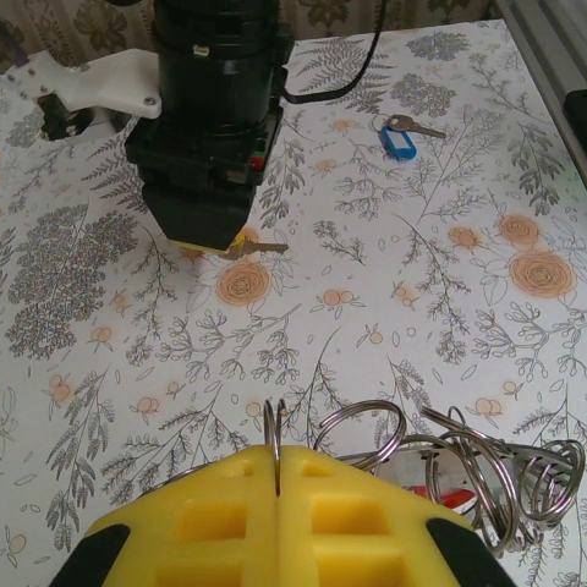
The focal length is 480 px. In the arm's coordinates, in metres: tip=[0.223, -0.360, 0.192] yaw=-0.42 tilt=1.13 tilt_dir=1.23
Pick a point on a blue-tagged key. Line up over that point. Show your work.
Blue-tagged key: at (399, 143)
Going straight down, the gripper lands at: (334, 586)
Offset right in the picture: about 0.085 m
Offset up in the picture: about 0.323 m
Picture right, in the arm's axes = (cos(yaw), sin(yaw)) = (cos(-0.42), sin(-0.42)) = (0.913, -0.408)
Picture up, in the arm's axes = (-sin(yaw), cos(yaw)) = (0.408, 0.913)
Move = offset right * picture right + offset up * picture up = 0.085 * (0.913, -0.408) + 0.323 * (0.408, 0.913) = (0.209, 0.260) m
Goal = tip + move = (0.223, -0.360) + (0.209, 0.260) = (0.432, -0.100) m
Distance to move = sqrt(0.209^2 + 0.260^2) = 0.334 m
Lined up before moving (within 0.02 m)? 0.334 >= 0.02, so no
